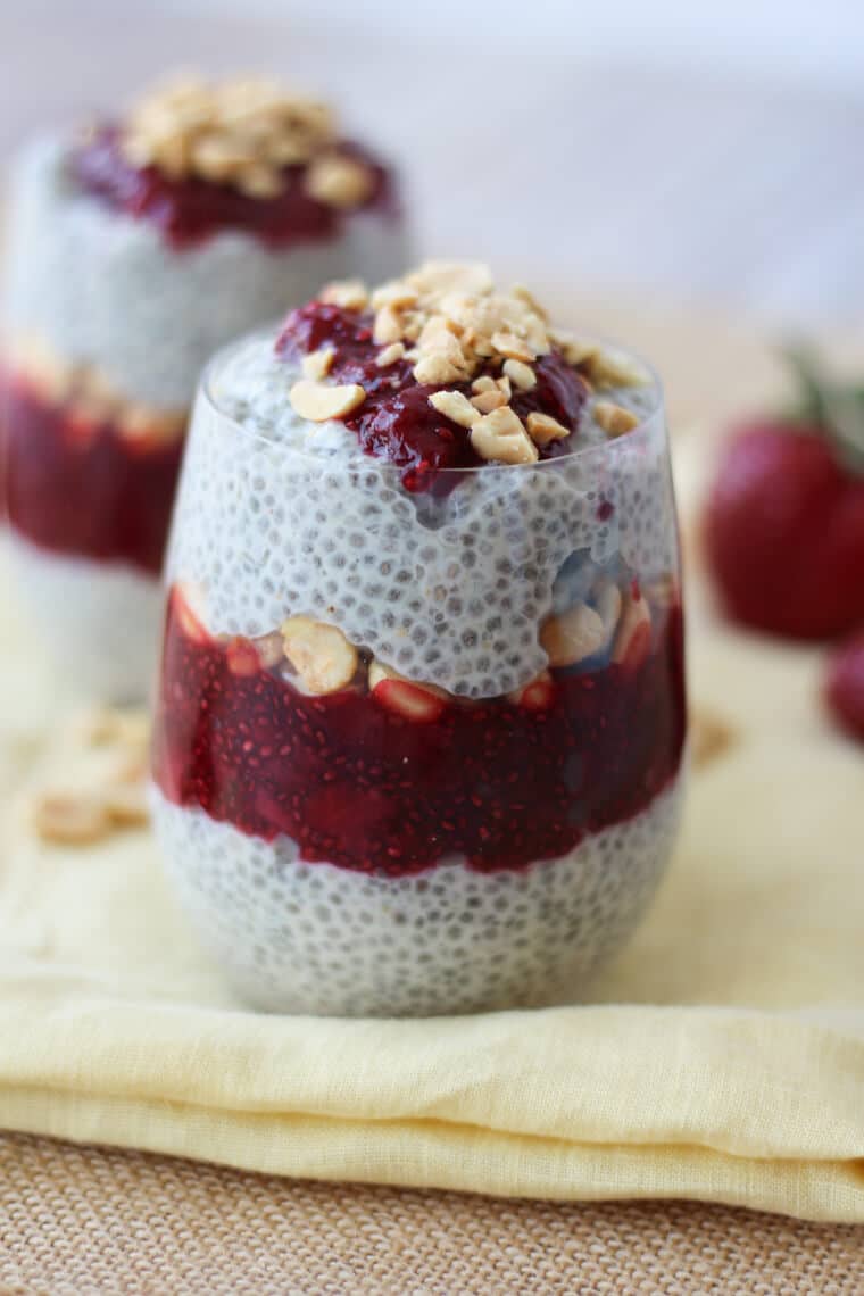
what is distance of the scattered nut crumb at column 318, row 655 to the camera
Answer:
36.3cm
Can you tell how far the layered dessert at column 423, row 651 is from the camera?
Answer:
36.0cm
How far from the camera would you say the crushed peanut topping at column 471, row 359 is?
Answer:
37.2cm
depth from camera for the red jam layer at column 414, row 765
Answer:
36.6cm
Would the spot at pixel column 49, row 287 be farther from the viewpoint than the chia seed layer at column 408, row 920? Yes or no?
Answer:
Yes
